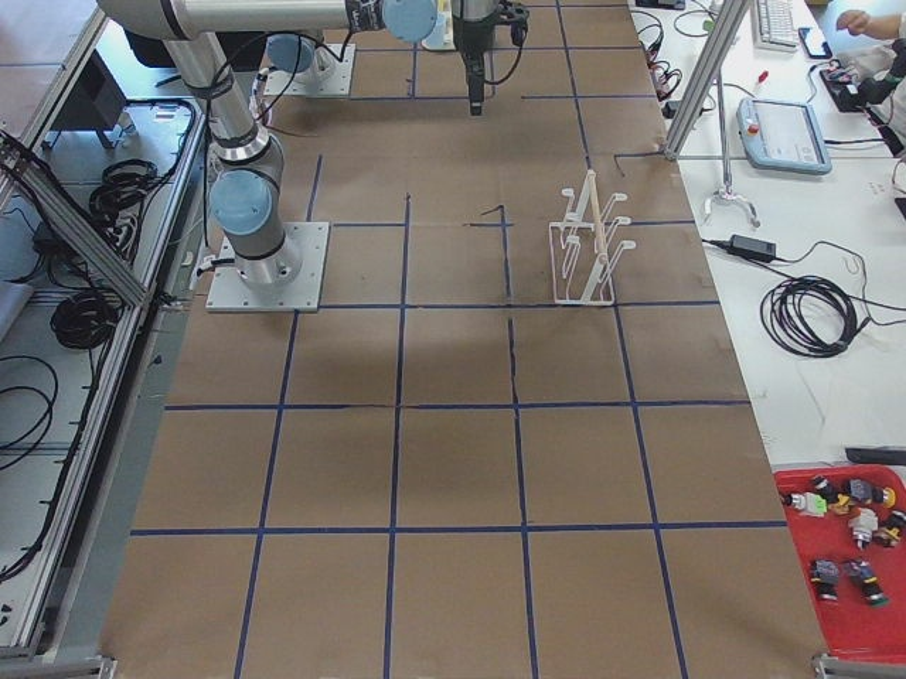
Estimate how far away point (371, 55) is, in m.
1.64
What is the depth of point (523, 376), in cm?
109.2
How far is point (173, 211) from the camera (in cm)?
221.7
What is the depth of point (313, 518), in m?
0.96
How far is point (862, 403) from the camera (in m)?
1.12
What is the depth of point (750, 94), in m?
1.65
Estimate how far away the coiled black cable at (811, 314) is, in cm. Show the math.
Edge pixels: (779, 282), (843, 346)
Actual span ≈ 20.3 cm
Apparent span = √((843 - 779)² + (346 - 282)²) = 91 px
Focal length ≈ 520 px
Distance = focal length × actual span / apparent span = 520 × 20.3 / 91 = 116.0 cm
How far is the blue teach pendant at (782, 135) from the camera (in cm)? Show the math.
Edge pixels: (742, 135), (821, 135)
Actual span ≈ 22.7 cm
Apparent span = 821 - 742 = 79 px
Distance = focal length × actual span / apparent span = 520 × 22.7 / 79 = 149.4 cm
